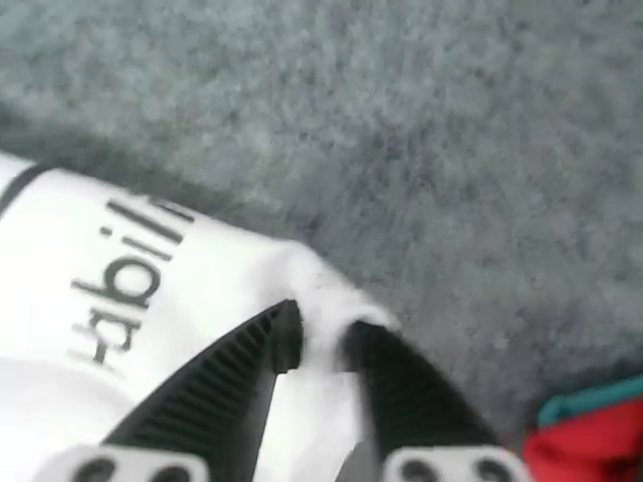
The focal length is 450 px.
### Pixel (180,184): less than 7 in from camera? Reply YES or NO.
YES

### Please report the distance between the lens and pixel (504,267). (in inches)
around 5.1 in

### Between pixel (474,182) and pixel (504,267), how far is it in inches?
around 1.1 in

### Could you estimate how far pixel (8,51) is from the camera in inches?
around 4.4 in

### Please compare pixel (159,51) and pixel (501,460) and say which is nearer to the camera.
pixel (501,460)

